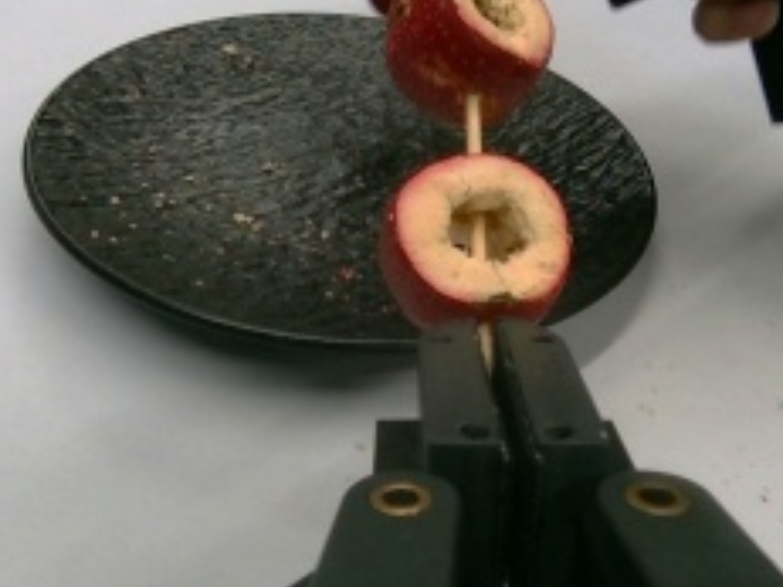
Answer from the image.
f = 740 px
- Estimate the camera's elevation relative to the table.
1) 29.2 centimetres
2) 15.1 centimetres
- 2) 15.1 centimetres
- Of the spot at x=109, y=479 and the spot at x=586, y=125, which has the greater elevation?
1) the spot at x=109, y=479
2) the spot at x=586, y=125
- 2) the spot at x=586, y=125
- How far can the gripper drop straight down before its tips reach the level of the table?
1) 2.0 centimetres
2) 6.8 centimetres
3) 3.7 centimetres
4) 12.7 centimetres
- 2) 6.8 centimetres
